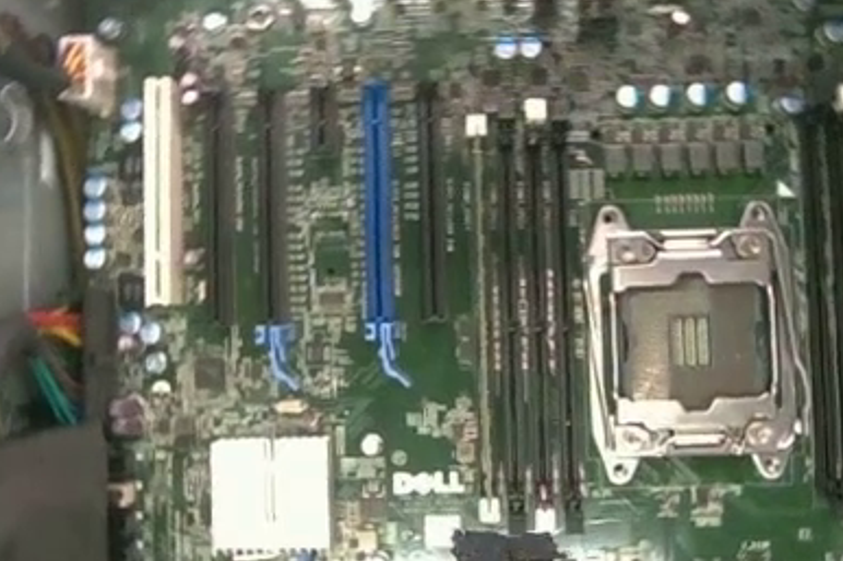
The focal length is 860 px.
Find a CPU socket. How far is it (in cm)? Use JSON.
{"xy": [699, 374], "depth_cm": 31.8}
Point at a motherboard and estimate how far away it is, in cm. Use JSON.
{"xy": [525, 249], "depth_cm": 32.6}
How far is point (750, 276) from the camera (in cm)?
31.6
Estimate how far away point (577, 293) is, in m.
0.323
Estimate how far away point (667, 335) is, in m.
0.320
